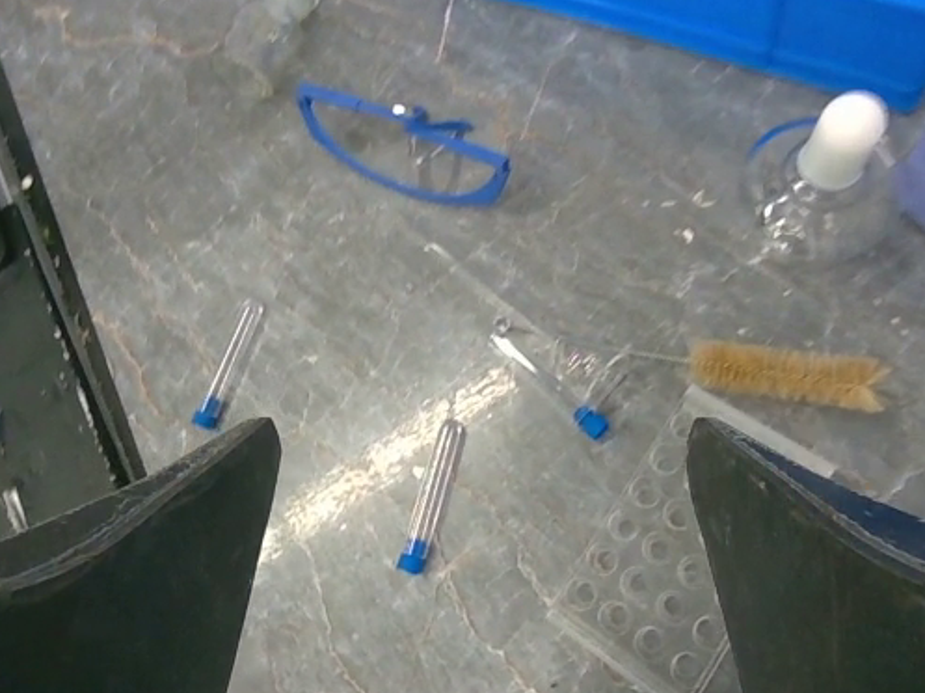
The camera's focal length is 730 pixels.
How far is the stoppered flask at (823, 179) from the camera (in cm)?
35.3
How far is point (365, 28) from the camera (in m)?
0.515
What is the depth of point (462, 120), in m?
0.473
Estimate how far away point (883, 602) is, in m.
0.078
